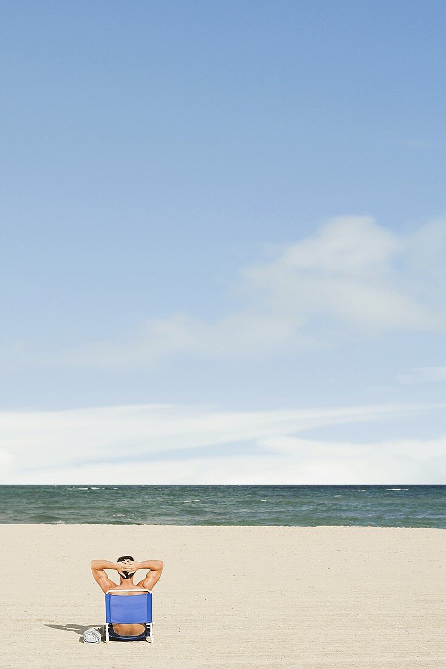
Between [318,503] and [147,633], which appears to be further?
[318,503]

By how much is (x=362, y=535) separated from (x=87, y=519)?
17.1 m

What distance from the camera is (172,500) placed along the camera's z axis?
6319 centimetres

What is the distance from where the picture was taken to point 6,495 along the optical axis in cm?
7512

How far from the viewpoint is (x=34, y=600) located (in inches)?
493

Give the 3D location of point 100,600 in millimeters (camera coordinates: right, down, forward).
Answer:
(-2152, 4673, 12617)

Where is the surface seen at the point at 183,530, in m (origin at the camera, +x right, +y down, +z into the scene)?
(-1.53, 7.51, 27.52)

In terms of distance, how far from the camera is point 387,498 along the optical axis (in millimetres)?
65938

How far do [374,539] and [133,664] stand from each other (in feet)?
56.3

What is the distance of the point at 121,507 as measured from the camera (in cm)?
4688

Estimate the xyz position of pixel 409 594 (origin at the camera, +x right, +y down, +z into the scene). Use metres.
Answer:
(3.48, 4.83, 13.36)

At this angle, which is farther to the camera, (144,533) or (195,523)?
(195,523)

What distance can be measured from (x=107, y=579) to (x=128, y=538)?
15.1 meters

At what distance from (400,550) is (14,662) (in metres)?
14.8

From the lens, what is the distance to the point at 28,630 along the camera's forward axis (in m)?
10.0

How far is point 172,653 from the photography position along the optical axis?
28.9ft

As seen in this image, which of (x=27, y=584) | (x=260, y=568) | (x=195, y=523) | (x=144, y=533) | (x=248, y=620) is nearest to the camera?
(x=248, y=620)

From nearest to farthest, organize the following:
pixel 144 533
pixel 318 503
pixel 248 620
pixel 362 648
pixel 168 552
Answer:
pixel 362 648
pixel 248 620
pixel 168 552
pixel 144 533
pixel 318 503

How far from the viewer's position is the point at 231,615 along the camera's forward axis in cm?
1124

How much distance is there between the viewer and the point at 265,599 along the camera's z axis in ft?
42.0

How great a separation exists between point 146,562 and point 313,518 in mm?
29607

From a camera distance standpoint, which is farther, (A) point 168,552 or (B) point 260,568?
(A) point 168,552

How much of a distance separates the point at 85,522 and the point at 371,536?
1598cm
